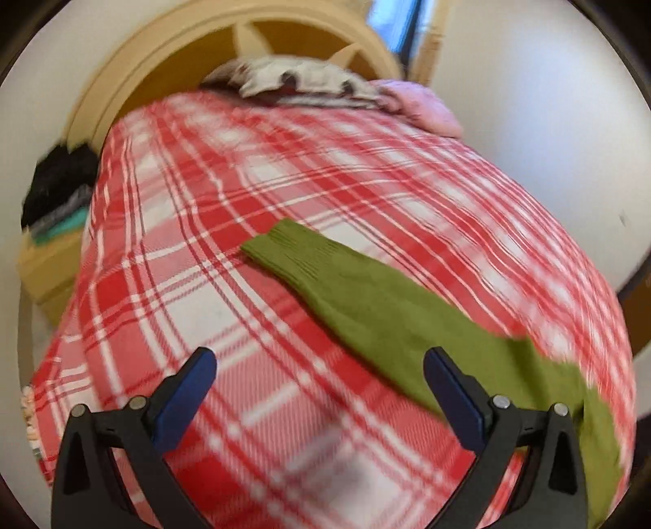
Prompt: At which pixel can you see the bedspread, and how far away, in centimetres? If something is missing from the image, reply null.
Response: <243, 203>, 26.0 cm

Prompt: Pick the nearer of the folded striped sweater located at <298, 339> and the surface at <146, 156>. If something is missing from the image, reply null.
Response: null

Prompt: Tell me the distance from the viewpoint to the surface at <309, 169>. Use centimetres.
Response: 34.6

